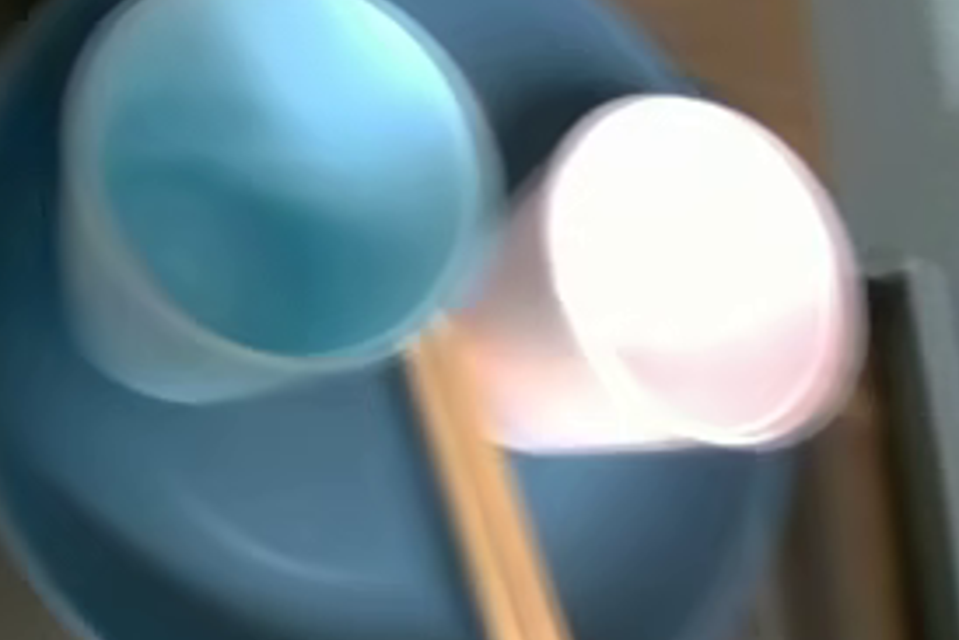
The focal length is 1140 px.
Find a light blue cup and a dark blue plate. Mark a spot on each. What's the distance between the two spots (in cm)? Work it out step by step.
Light blue cup: at (215, 173), depth ≈ 28.3 cm
Dark blue plate: at (222, 529), depth ≈ 26.6 cm
Difference in the image plane ≈ 8.6 cm
Depth difference = 28.3 − 26.6 = 1.7 cm
Straight-line distance = √(difference in the image plane² + depth difference²) = √(8.6² + 1.7²) = 8.8 cm
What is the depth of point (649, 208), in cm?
25.4
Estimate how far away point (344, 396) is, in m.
0.29
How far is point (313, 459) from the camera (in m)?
0.28
